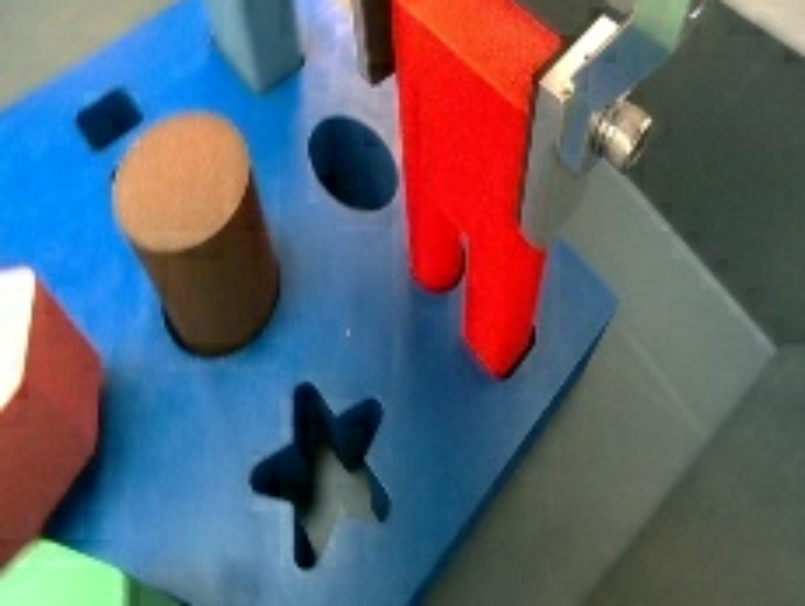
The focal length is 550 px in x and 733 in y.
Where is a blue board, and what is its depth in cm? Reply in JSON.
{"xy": [169, 499], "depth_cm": 17.0}
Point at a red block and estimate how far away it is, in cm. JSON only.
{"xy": [467, 54], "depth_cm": 12.5}
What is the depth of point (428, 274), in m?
0.203
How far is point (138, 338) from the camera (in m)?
0.191
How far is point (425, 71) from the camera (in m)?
0.138
